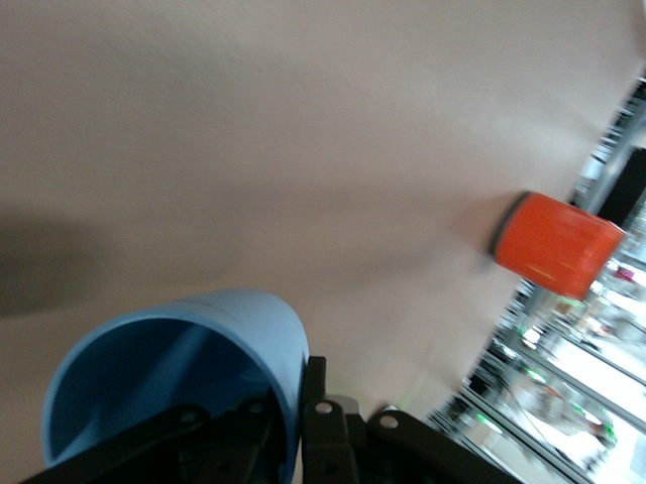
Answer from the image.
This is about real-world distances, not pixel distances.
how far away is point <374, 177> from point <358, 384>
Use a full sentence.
The distance from point <358, 384> to point <374, 177> is 416 millimetres.
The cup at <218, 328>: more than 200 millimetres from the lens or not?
Nope
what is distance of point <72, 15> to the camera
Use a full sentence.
Along the camera's viewing axis, point <72, 15> is 189 millimetres out.
